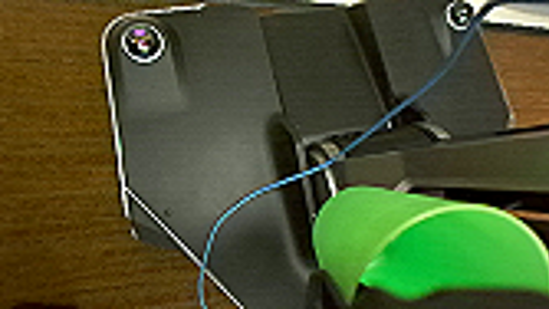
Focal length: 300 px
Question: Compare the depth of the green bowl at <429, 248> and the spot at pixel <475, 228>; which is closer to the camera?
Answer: I'd say the spot at pixel <475, 228>.

